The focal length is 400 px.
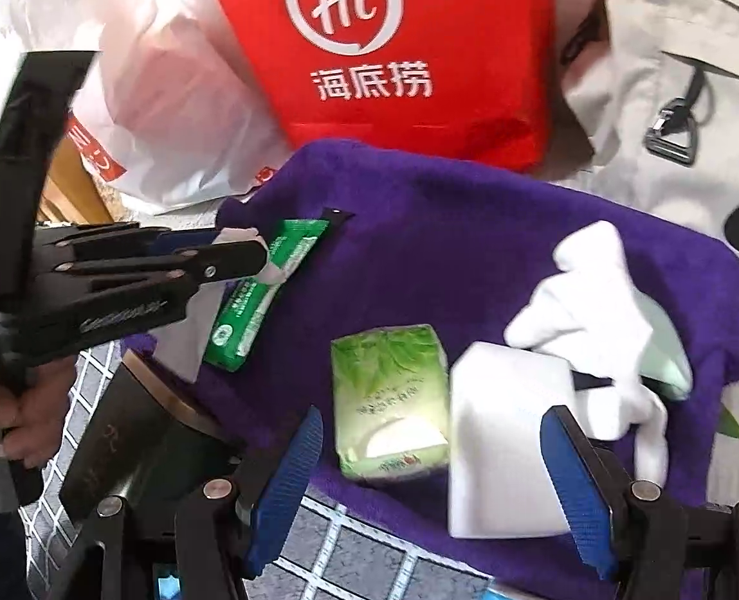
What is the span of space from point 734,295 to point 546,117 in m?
0.17

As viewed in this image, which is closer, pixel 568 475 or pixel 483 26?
pixel 568 475

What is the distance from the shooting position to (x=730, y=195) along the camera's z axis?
0.15m

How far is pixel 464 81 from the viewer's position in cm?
21.8

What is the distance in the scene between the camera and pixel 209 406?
0.20 meters

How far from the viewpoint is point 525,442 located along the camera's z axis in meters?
0.14

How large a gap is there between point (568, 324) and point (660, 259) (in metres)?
0.10

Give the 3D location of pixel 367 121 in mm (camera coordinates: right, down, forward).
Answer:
(-5, -137, 282)

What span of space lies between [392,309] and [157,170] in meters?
0.26

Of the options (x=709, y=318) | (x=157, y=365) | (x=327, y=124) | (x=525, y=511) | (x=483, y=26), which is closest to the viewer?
(x=525, y=511)

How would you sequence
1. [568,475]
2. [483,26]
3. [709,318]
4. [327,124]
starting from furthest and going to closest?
[327,124], [483,26], [709,318], [568,475]

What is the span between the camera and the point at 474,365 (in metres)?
0.16

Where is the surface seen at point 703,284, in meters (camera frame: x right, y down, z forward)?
(0.182, -0.010, 0.161)

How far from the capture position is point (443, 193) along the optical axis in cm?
26.7

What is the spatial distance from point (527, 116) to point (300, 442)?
23.3 cm

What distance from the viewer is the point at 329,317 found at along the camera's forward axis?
253mm

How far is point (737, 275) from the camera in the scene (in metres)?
0.15

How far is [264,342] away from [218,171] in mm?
187

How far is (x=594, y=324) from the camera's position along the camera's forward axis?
0.13 metres

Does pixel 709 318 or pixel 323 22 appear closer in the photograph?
pixel 709 318

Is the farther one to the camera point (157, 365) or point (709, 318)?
point (157, 365)

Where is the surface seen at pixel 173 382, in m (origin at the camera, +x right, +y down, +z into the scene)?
(-0.114, 0.046, 0.205)

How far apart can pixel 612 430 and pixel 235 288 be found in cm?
25.9
